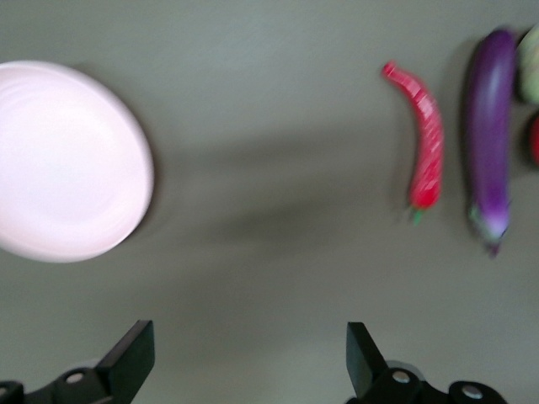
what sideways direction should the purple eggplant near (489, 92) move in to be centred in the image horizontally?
left
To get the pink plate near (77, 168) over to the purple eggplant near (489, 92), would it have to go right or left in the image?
right
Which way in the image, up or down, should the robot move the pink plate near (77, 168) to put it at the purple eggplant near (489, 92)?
up
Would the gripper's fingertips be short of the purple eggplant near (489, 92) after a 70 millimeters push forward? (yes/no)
Yes.
